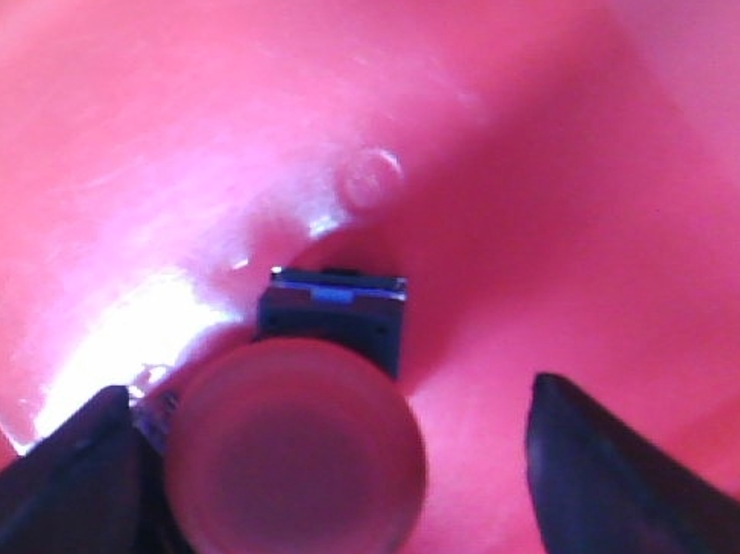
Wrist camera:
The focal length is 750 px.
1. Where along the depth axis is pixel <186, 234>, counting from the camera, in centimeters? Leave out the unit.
18
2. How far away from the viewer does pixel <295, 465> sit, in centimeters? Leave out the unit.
10
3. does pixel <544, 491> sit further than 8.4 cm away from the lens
yes
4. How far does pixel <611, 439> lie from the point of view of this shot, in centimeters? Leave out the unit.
9
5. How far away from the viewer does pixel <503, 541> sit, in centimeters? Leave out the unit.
19
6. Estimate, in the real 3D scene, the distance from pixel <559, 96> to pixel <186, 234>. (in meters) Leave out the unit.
0.09
